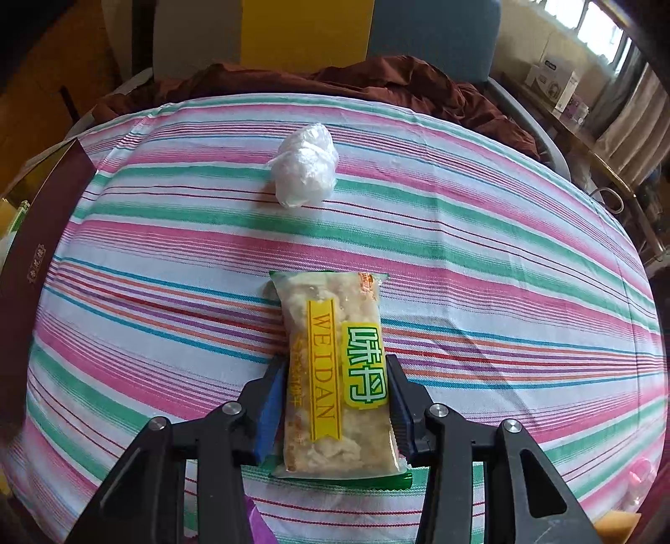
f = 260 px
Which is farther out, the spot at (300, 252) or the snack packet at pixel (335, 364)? spot at (300, 252)
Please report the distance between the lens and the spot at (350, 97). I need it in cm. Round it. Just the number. 24
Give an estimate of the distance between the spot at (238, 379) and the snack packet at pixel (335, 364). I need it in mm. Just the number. 49
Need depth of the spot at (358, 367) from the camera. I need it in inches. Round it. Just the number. 4
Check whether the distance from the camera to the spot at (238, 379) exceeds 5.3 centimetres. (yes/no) yes
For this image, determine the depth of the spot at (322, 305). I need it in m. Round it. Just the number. 0.11
